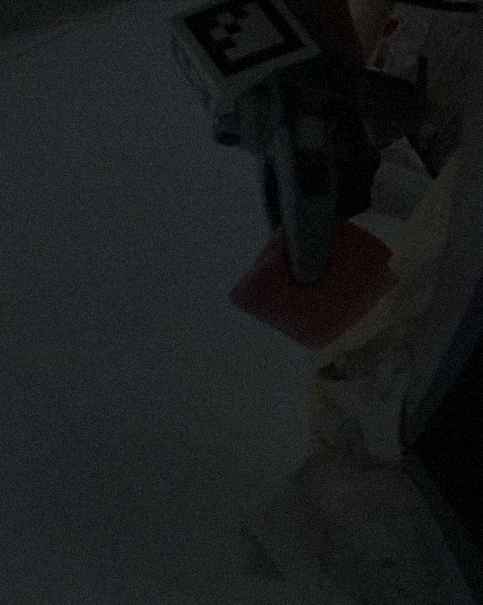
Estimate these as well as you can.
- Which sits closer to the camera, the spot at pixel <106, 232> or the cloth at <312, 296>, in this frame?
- the cloth at <312, 296>
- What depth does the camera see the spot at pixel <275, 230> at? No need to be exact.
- approx. 286 mm
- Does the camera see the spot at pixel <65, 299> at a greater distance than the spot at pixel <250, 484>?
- yes
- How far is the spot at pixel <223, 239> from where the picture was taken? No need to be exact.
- approx. 765 mm
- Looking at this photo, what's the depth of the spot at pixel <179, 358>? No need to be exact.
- approx. 547 mm
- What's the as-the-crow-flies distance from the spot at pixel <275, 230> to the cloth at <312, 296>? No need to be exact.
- approx. 61 mm
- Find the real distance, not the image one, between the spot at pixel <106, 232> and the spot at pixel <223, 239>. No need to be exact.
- approx. 235 mm
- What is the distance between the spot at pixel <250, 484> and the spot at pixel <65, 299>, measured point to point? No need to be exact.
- approx. 438 mm
